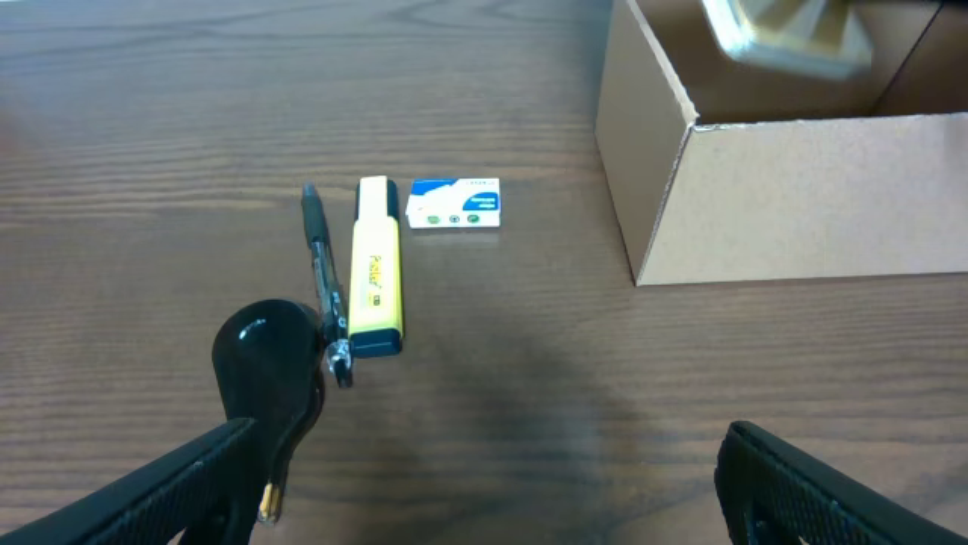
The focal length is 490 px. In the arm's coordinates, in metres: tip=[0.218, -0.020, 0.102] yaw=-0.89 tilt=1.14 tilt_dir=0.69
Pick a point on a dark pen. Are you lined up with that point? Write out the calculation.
Dark pen: pixel (313, 218)
Spot straight below the gripper: below the picture
Gap right in the picture ≈ -0.102 m
Gap up in the picture ≈ 0.169 m
Picture right, in the arm's axes = (cos(yaw), sin(yaw)) = (cos(-0.89), sin(-0.89)) = (0.629, -0.777)
Picture up, in the arm's axes = (-sin(yaw), cos(yaw)) = (0.777, 0.629)
Move = gap right × picture right + gap up × picture up = -0.102 × (0.629, -0.777) + 0.169 × (0.777, 0.629) = (0.067, 0.186) m
Goal = tip + move = (0.218, -0.020) + (0.067, 0.186) = (0.285, 0.166) m
Length of the move = √(0.067² + 0.186²) = 0.198 m
Lined up (within 0.02 m)? 0.198 ≥ 0.02, so no
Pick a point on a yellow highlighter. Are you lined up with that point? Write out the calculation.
Yellow highlighter: pixel (374, 273)
Spot straight below the gripper: below the picture
Gap right in the picture ≈ -0.059 m
Gap up in the picture ≈ 0.122 m
Picture right, in the arm's axes = (cos(yaw), sin(yaw)) = (cos(-0.89), sin(-0.89)) = (0.629, -0.777)
Picture up, in the arm's axes = (-sin(yaw), cos(yaw)) = (0.777, 0.629)
Move = gap right × picture right + gap up × picture up = -0.059 × (0.629, -0.777) + 0.122 × (0.777, 0.629) = (0.058, 0.123) m
Goal = tip + move = (0.218, -0.020) + (0.058, 0.123) = (0.276, 0.103) m
Length of the move = √(0.058² + 0.123²) = 0.136 m
Lined up (within 0.02 m)? 0.136 ≥ 0.02, so no
